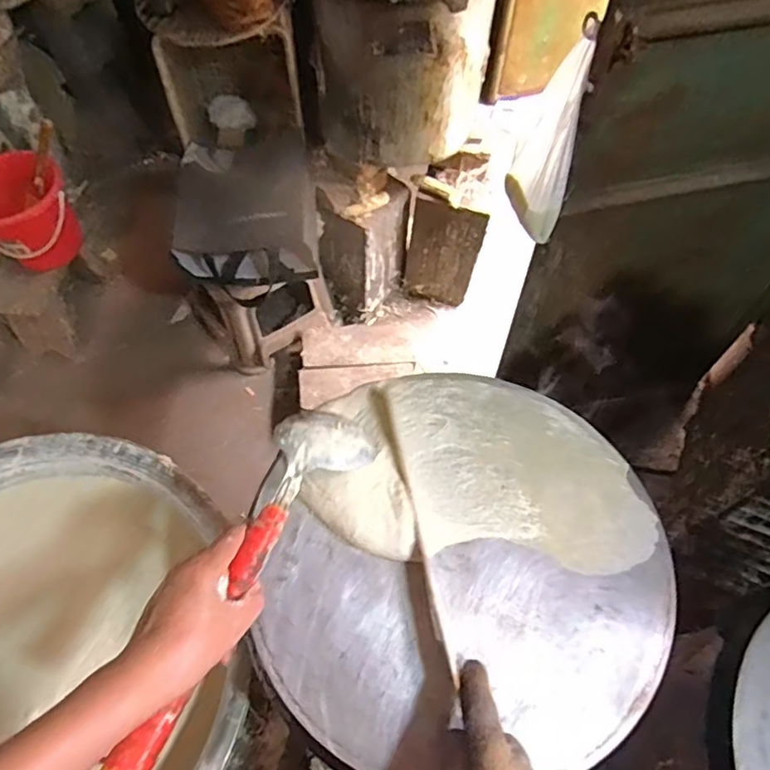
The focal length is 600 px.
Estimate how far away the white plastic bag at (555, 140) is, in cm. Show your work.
Edges: (582, 38), (538, 244)
True size ≈ 30.1 cm
Size in pixels = sqrt((582 - 538)^2 + (244 - 38)^2) = 211 px
Depth = focal length * true size / size in pixels = 600 * 30.1 / 211 = 85.6 cm
